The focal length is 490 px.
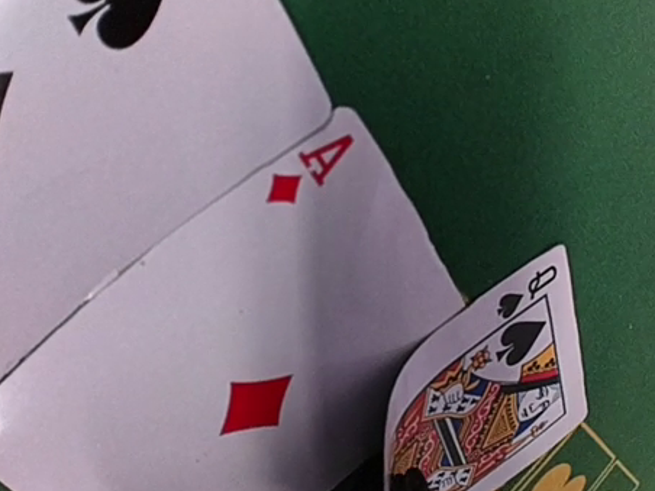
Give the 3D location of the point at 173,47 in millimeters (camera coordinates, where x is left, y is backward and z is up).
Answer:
(21, -60, 26)

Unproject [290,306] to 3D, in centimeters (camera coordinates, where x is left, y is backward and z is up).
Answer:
(0.6, -7.8, -1.0)

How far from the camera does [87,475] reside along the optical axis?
72 mm

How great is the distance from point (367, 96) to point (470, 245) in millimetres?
34

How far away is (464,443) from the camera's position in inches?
4.07

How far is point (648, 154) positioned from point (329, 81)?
0.284 ft

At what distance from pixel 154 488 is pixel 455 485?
0.07 meters

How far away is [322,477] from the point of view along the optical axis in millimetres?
91

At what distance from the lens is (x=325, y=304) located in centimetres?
8.0

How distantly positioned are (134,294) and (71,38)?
0.119ft

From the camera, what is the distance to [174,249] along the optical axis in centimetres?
6.8

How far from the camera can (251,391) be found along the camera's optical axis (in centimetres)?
7.9

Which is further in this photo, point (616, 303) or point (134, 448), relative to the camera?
point (616, 303)

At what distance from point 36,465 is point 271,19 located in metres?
0.08

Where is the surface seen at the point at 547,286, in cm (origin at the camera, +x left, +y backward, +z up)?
(-4.8, -10.0, -0.9)

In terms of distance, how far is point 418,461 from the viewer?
98mm

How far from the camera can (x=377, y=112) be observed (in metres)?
0.07

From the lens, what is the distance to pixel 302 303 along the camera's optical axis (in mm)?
78

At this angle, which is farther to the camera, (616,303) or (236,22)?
(616,303)

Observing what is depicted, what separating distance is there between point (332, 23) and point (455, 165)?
0.03 metres

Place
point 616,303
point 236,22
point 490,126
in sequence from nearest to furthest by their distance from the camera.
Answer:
point 236,22 < point 490,126 < point 616,303

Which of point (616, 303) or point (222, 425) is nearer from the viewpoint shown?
point (222, 425)

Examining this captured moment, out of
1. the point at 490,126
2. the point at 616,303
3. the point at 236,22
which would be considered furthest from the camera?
the point at 616,303
